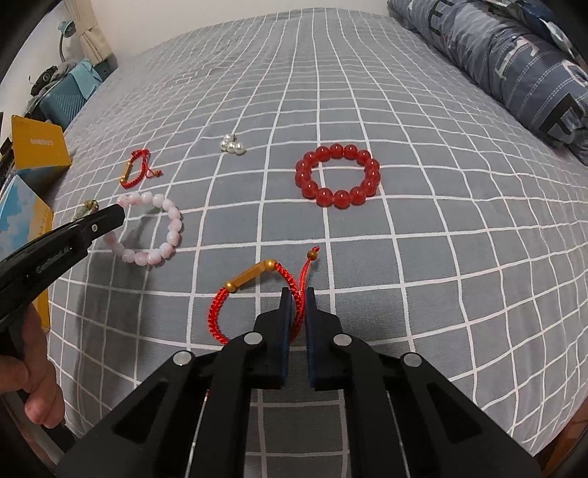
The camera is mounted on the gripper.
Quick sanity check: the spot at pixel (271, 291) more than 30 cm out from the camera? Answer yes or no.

No

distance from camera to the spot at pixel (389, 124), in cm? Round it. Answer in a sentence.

Measured from the camera, the spot at pixel (389, 124) is 23 cm away.

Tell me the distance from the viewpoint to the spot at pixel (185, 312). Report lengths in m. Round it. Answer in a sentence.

The distance from the camera to the spot at pixel (185, 312) is 0.14 m.

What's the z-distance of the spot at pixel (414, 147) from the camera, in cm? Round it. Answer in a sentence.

The spot at pixel (414, 147) has a depth from the camera of 20 cm.

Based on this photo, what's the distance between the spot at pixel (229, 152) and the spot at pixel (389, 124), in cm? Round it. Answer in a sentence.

The 3D distance between the spot at pixel (229, 152) and the spot at pixel (389, 124) comes to 18 cm.

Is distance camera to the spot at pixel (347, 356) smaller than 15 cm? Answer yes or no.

Yes

